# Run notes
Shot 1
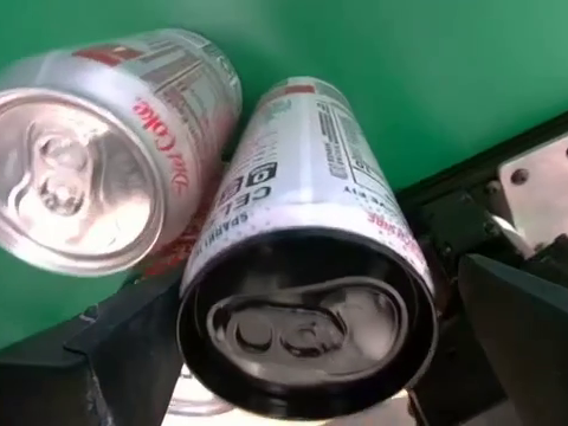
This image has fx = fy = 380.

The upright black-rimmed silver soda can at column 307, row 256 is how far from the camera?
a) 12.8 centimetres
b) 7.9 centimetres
b)
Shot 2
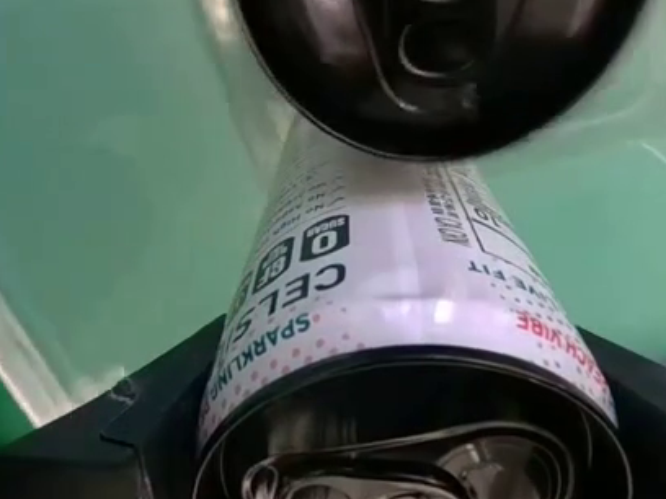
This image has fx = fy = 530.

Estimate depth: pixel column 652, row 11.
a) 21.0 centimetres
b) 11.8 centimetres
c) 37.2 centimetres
a)
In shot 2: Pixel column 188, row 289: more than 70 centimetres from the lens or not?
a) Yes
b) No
b)
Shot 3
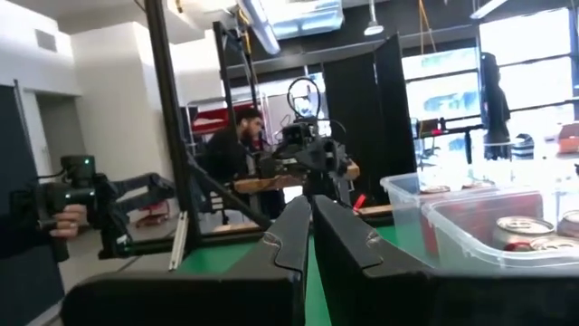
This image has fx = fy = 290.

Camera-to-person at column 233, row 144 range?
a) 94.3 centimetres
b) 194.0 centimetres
b)
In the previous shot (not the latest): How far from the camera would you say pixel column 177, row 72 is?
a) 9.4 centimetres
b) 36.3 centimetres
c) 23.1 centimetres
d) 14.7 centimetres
c)
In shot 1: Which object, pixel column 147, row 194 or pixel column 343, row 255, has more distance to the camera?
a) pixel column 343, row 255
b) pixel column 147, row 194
b)
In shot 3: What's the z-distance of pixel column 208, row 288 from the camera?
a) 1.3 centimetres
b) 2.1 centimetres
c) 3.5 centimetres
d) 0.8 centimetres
c)
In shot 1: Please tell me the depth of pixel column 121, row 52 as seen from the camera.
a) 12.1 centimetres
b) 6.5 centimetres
a)
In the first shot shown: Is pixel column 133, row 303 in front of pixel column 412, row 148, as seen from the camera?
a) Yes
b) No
a)
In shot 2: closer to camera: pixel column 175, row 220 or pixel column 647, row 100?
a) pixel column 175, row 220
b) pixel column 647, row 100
b)
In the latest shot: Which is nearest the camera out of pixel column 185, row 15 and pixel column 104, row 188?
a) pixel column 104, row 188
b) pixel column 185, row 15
a)
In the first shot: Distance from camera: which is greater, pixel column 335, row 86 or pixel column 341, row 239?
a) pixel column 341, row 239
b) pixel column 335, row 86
b)
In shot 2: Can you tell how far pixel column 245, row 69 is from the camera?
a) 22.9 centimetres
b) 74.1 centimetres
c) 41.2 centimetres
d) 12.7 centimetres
a)
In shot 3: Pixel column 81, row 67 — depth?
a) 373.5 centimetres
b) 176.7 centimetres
a)
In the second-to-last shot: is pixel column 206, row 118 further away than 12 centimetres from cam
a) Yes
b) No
a)
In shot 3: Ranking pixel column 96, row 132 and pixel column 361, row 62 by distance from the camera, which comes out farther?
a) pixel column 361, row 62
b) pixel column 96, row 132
b)
